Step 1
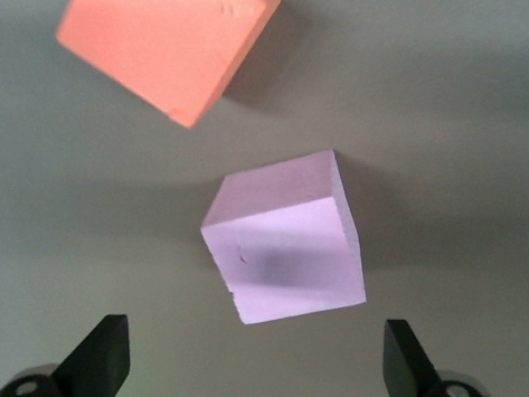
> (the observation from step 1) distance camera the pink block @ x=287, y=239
19.8 centimeters
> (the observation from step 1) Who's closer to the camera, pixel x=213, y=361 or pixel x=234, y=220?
pixel x=234, y=220
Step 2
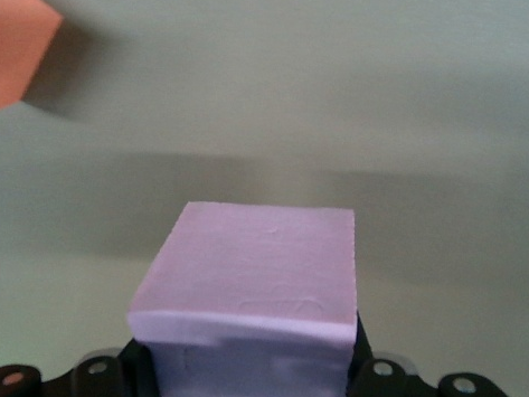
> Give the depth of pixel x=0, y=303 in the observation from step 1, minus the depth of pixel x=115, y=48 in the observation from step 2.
8.0 centimeters
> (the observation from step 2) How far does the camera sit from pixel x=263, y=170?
26.4 centimeters
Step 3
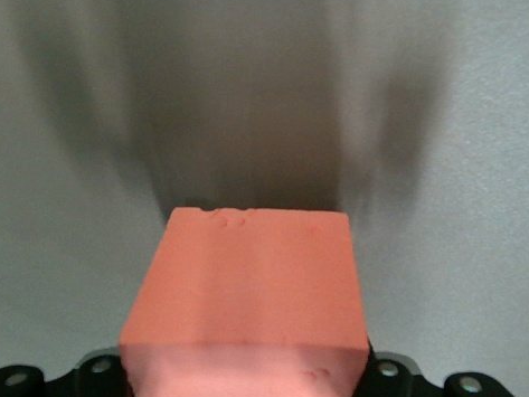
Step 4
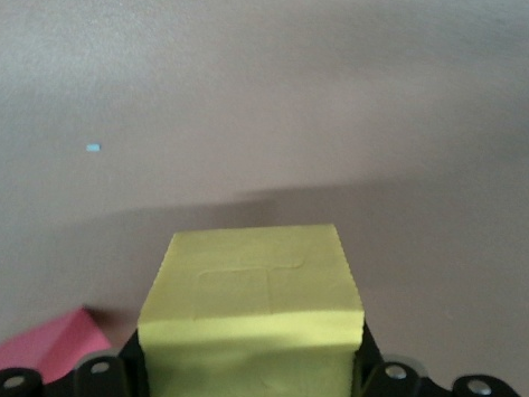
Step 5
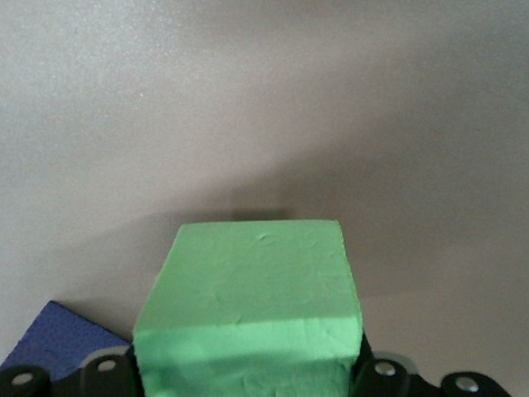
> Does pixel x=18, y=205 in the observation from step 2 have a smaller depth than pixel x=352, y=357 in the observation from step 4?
no
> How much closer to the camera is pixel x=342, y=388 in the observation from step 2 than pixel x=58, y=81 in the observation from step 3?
4.3 centimeters
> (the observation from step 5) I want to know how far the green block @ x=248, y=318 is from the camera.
11.4 centimeters
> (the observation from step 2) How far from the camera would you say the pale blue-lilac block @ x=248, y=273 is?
13.2 centimeters
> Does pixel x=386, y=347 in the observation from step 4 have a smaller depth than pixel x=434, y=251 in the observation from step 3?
no
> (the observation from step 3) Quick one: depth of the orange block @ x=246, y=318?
10.9 centimeters
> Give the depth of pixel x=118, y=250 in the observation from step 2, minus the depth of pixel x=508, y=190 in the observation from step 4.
7.3 centimeters
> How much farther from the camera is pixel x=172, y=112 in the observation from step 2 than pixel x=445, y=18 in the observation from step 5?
9.2 centimeters
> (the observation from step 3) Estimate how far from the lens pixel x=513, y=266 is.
15.6 centimeters
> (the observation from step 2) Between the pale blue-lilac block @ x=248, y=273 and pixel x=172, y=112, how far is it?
14.9 centimeters
